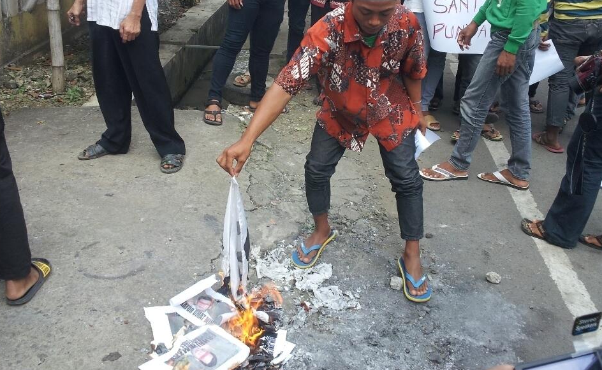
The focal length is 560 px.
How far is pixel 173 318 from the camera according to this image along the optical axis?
2.62 m

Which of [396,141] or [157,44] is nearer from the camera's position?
[396,141]

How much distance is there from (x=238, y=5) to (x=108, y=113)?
4.69 feet

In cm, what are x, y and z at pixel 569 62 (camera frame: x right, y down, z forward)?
(235, -107, 485)

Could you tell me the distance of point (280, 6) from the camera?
4.82m

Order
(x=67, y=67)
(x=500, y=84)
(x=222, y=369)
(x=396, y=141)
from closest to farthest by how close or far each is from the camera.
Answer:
(x=222, y=369)
(x=396, y=141)
(x=500, y=84)
(x=67, y=67)

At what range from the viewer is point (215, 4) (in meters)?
8.28

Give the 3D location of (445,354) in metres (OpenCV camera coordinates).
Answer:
(0.68, 0.80, 2.62)

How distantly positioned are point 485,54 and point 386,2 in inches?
78.7

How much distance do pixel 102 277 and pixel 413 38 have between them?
1928 millimetres

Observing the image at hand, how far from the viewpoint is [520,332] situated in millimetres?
2810

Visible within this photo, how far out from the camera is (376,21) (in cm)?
242

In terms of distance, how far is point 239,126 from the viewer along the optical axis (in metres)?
4.72

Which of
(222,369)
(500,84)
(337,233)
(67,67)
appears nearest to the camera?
(222,369)

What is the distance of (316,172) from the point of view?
2.98 m

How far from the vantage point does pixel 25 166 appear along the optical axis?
376 cm

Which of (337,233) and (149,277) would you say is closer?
(149,277)

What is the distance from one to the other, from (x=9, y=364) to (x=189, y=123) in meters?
2.66

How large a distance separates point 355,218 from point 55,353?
1965 mm

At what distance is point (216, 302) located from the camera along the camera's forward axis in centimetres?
273

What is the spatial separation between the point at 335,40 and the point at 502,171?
2428 mm

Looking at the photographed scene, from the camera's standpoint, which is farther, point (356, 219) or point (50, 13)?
point (50, 13)

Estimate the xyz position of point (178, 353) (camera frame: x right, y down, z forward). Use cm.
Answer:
(-52, 71, 239)
